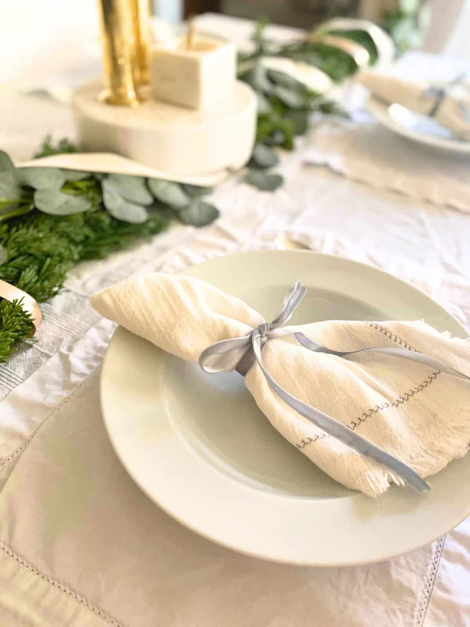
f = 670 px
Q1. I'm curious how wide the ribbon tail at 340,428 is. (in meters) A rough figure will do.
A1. Roughly 0.01 meters.

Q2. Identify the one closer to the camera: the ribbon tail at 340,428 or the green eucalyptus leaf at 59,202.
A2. The ribbon tail.

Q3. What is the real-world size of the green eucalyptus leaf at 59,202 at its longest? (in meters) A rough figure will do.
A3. Roughly 0.05 meters.

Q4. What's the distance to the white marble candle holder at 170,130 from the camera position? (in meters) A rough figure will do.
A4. Roughly 0.66 meters.

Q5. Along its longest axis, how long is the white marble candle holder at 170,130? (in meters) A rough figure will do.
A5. Roughly 0.18 meters.

